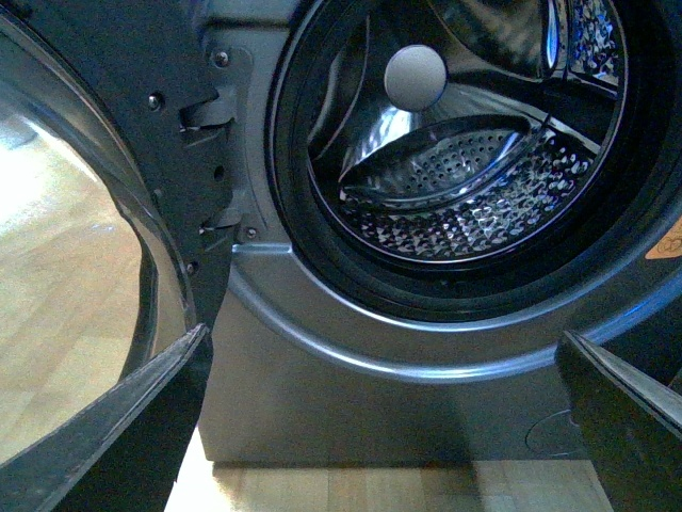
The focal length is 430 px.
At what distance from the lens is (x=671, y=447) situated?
68 mm

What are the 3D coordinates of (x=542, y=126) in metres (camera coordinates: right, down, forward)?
(0.375, -0.251, 0.780)

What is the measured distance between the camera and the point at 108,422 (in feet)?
0.222

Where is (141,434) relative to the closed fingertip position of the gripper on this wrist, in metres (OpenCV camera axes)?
(-0.043, 0.008, -0.030)

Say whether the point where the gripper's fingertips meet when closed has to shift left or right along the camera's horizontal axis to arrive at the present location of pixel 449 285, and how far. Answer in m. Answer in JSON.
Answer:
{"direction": "right", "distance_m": 0.116}

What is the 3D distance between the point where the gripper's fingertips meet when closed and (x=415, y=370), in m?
0.413

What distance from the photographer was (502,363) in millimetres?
496

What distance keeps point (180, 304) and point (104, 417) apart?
0.174 metres

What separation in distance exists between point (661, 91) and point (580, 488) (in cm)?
53.7

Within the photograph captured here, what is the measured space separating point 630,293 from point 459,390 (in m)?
0.216

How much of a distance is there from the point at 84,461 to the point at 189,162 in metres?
0.252

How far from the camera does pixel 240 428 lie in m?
0.551

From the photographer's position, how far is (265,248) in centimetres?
40.0

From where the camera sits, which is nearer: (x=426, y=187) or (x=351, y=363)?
(x=351, y=363)

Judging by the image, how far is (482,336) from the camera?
47.3cm

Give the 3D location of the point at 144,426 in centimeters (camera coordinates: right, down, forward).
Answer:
(-3.3, 2.8, 7.2)

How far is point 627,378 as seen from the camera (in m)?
0.081

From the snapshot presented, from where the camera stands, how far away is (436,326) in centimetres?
46.7

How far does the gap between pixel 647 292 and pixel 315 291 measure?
1.153 feet

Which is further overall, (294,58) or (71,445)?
(294,58)

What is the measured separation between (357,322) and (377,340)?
0.036m

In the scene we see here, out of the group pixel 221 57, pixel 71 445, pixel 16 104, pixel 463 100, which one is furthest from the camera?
pixel 463 100

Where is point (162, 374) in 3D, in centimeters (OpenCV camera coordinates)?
(-3.3, 2.1, 8.0)

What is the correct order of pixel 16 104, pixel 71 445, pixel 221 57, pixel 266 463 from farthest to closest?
1. pixel 266 463
2. pixel 221 57
3. pixel 16 104
4. pixel 71 445

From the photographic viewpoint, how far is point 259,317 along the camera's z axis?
0.435 m

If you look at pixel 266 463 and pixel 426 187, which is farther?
pixel 426 187

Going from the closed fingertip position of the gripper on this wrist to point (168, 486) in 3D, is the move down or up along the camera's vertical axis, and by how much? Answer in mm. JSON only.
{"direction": "down", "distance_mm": 23}
